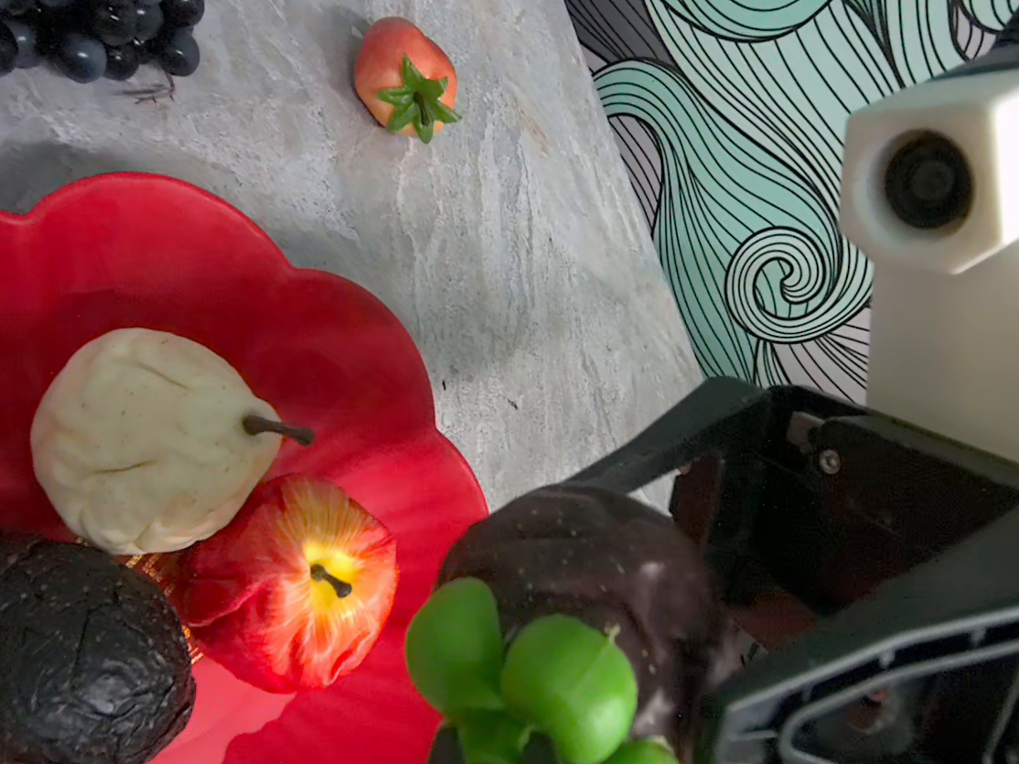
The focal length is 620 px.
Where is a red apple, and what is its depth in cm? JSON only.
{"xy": [285, 586], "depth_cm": 19.2}
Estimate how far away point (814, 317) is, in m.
0.619
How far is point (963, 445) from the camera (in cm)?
14.2
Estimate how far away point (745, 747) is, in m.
0.100
